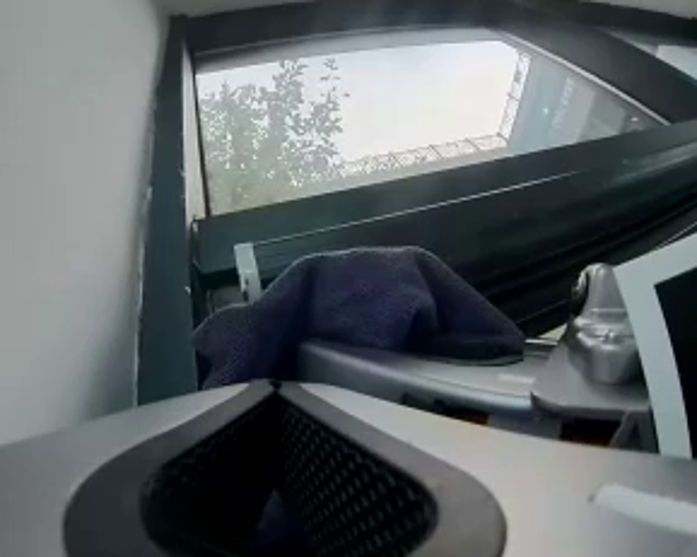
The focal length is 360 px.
Q1. Where along the depth axis is the cloth located at (360,300), counting from the camera? [centimeters] Digits only.
A1. 15.9

Q2. I want to know how far point (416,401) is from the camera. [centimeters] Digits only.
A2. 11.5

Q3. How far into the scene is point (348,215), counting from the camera? [centimeters] Digits only.
A3. 26.0

Q4. Find the distance between point (592,186) and the camera. [centimeters] Digits only.
A4. 27.9

Q5. How far away from the viewer does point (27,145) sit? [centimeters] Digits only.
A5. 10.5

Q6. Point (90,464) is less than 10 cm from camera, true?
A6. yes

Q7. Along the viewing direction, how far away is point (141,415)? [centimeters] Digits only.
A7. 8.2

Q8. Give the depth of point (223,413) relative to the camera. [centimeters] Digits only.
A8. 9.1

